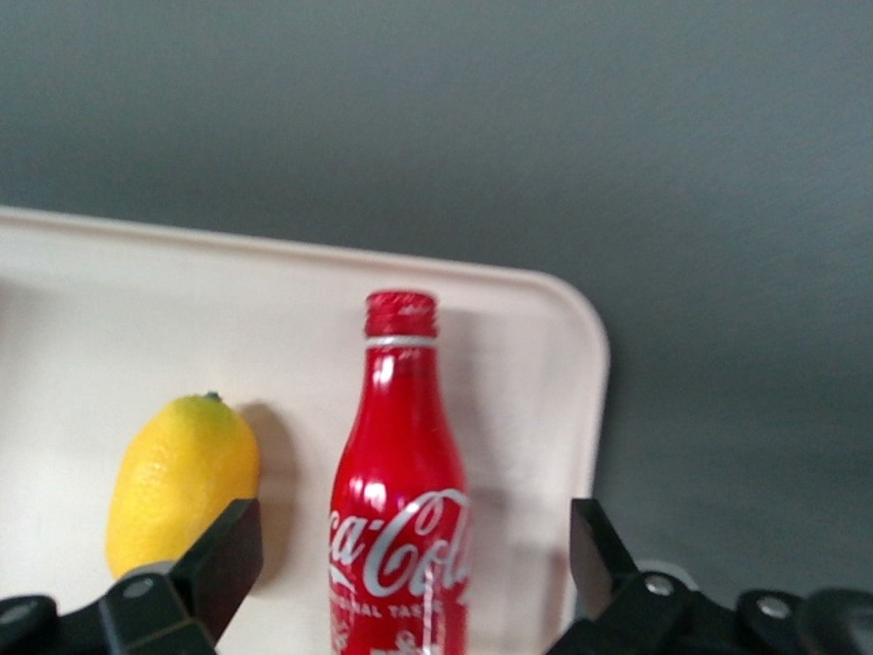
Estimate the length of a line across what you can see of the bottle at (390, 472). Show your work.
Actual span ≈ 4.9 cm
Opposite edges: (337, 472), (463, 472)
Span in the image = 463 - 337 = 126 px
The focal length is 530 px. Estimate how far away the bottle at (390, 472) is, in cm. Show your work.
Depth = focal length × actual span / span in the image = 530 × 4.9 / 126 = 20.6 cm
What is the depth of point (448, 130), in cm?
25.4
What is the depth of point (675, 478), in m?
0.221
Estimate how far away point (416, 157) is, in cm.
25.5
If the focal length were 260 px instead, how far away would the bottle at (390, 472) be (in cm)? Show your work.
Depth = focal length × actual span / span in the image = 260 × 4.9 / 126 = 10.1 cm
